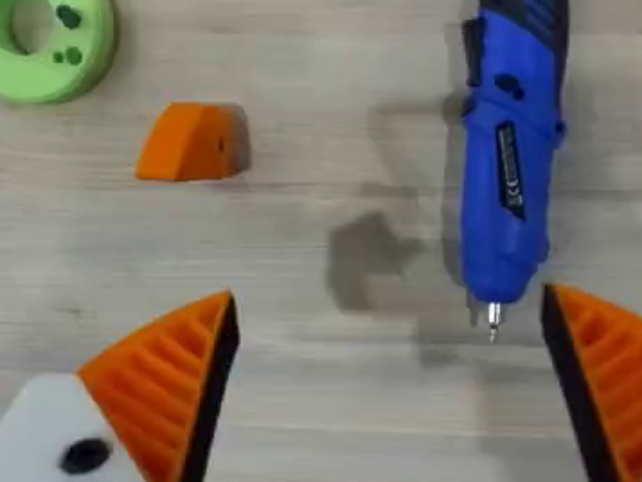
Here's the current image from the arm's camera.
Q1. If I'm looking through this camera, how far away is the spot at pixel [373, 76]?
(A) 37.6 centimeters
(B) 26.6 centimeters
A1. (A) 37.6 centimeters

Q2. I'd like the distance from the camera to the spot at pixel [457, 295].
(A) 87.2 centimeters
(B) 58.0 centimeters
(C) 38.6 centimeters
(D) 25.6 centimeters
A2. (C) 38.6 centimeters

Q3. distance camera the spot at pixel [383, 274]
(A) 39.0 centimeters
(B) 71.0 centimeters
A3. (A) 39.0 centimeters

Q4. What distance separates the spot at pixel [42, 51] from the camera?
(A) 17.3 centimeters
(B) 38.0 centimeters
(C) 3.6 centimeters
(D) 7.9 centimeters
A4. (B) 38.0 centimeters

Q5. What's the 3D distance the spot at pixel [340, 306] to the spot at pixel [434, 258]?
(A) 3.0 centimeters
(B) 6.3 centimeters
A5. (B) 6.3 centimeters

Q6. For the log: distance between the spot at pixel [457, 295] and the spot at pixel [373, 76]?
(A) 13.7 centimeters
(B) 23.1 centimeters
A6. (A) 13.7 centimeters

